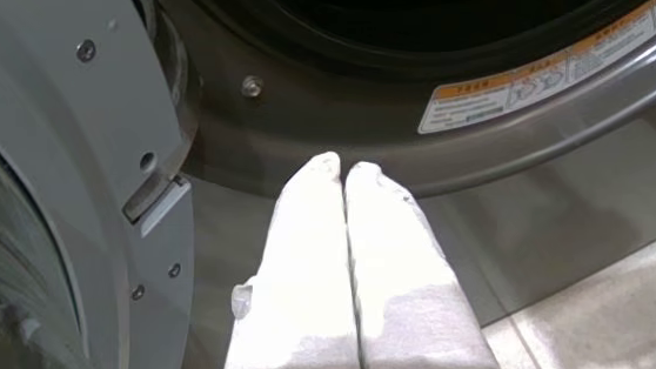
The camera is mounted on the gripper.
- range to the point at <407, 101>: 50.0 centimeters
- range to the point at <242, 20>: 39.5 centimeters
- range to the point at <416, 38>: 48.6 centimeters
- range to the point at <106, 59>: 26.5 centimeters
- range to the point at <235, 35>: 40.4 centimeters
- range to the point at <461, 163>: 53.2 centimeters
